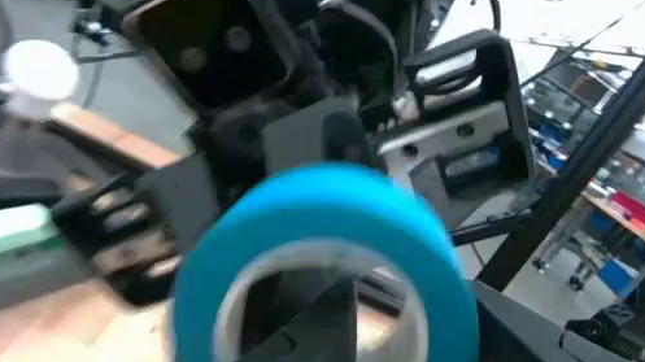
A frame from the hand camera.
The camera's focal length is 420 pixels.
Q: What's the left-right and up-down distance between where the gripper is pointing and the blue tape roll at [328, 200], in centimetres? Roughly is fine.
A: left by 2, then up by 3
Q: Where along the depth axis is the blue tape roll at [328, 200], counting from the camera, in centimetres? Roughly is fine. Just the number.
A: 7
